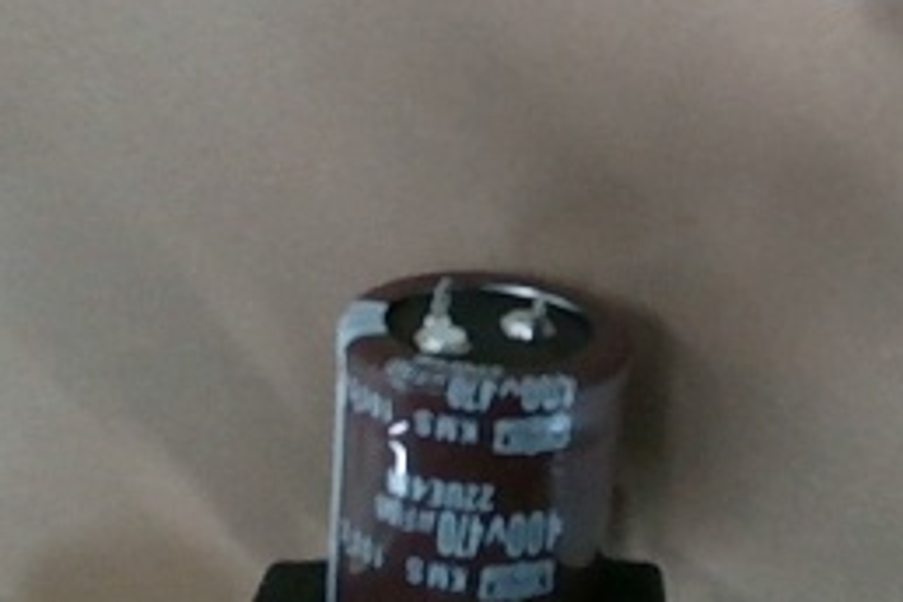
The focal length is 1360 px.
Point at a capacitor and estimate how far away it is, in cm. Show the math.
Location: (481, 386)
Edges: (334, 520), (603, 533)
Size in pixels = √((603 − 334)² + (533 − 520)²) = 269 px
Physical size ≈ 2.9 cm
Depth = focal length × physical size / size in pixels = 1360 × 2.9 / 269 = 14.7 cm
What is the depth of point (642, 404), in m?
0.16
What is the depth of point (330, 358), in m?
0.17
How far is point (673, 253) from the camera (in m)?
0.15
